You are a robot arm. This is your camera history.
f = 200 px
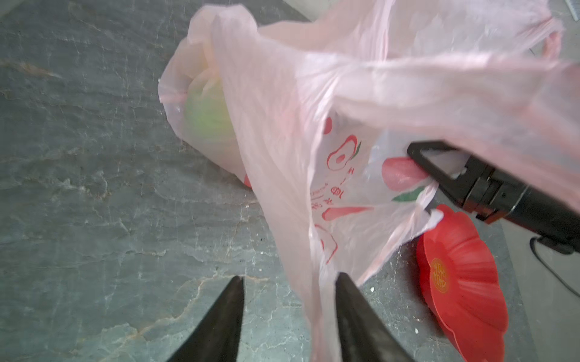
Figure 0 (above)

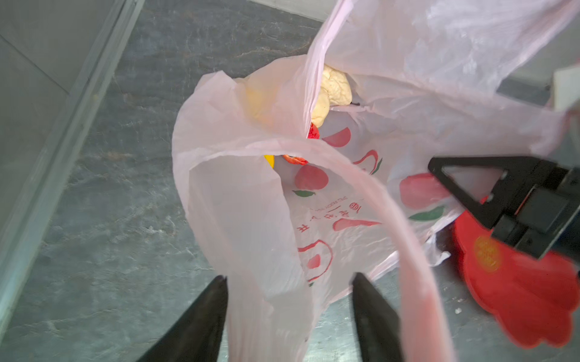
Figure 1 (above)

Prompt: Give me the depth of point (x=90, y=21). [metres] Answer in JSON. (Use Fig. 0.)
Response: {"value_m": 0.252}

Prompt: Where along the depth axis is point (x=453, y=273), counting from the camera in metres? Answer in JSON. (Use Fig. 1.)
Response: {"value_m": 0.368}

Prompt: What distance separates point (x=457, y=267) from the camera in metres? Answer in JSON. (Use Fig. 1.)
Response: {"value_m": 0.372}

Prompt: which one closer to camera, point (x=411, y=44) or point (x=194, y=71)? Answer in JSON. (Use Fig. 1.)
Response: {"value": "point (x=411, y=44)"}

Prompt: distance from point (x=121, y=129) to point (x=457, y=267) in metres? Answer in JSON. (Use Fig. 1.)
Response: {"value_m": 0.623}

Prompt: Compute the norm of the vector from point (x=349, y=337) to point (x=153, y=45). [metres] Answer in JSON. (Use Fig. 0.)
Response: {"value_m": 0.368}

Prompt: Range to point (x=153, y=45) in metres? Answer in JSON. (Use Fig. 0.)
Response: {"value_m": 0.281}

